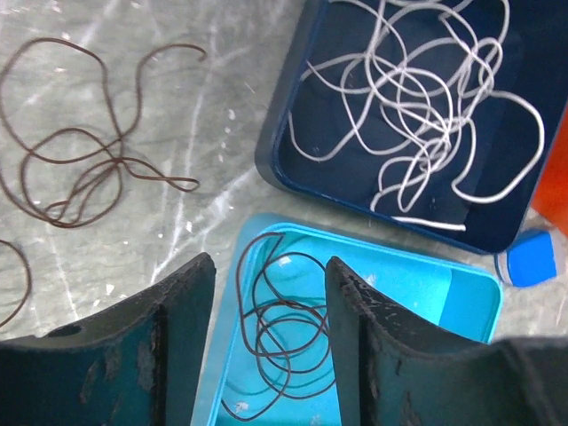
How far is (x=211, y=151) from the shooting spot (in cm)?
26.4

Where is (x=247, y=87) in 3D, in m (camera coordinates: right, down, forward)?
(-0.025, -0.087, 0.264)

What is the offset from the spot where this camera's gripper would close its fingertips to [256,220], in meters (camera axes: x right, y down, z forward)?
(-0.014, -0.013, 0.124)

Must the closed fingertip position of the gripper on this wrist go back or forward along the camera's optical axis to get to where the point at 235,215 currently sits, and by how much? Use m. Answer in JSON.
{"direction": "forward", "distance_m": 0.124}

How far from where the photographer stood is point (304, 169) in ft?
0.910

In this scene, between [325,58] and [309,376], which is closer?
[325,58]

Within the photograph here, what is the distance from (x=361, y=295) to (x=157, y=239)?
19.4 centimetres

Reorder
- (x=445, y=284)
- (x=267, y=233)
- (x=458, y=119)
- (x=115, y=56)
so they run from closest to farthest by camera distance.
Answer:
1. (x=267, y=233)
2. (x=115, y=56)
3. (x=458, y=119)
4. (x=445, y=284)

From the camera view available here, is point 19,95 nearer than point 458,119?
Yes

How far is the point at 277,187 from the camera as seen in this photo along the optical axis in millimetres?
273

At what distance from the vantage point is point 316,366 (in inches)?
11.80

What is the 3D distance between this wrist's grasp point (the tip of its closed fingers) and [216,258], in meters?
0.132

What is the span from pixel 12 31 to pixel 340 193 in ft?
0.764

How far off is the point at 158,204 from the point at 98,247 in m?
0.048

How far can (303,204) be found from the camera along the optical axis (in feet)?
0.932

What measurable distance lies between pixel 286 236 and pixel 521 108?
0.206 meters

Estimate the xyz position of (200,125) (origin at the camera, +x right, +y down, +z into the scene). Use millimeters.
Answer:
(-57, -59, 260)

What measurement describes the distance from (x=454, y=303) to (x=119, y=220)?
0.264 meters

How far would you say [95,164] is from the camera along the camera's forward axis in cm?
24.7

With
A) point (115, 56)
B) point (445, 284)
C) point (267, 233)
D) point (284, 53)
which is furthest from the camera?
point (445, 284)

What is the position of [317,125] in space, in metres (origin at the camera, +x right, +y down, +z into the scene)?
(0.024, -0.063, 0.276)

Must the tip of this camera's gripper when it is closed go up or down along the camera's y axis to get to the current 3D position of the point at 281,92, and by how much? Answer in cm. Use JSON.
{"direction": "up", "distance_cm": 9.4}

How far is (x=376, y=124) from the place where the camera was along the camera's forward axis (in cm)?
28.6

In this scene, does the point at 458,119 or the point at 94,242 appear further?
the point at 458,119

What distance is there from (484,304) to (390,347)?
0.257m

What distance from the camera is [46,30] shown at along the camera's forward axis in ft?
0.761

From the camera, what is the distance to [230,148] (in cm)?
26.7
